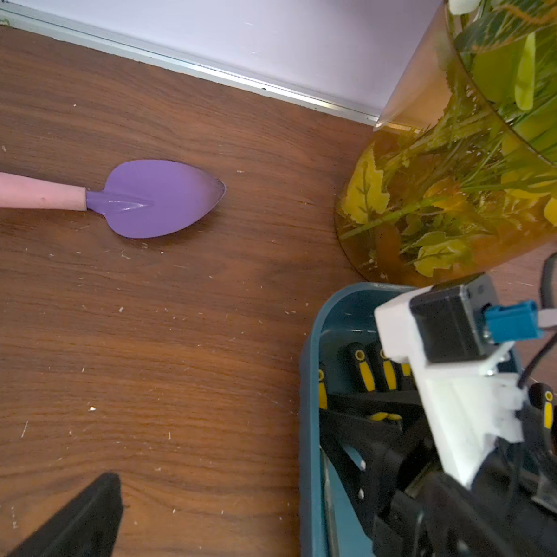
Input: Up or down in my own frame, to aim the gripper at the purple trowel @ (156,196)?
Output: Move the gripper up.
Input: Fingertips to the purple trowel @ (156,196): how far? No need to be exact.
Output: I'd put it at 25 centimetres.
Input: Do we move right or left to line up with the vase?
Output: Right, that's it.
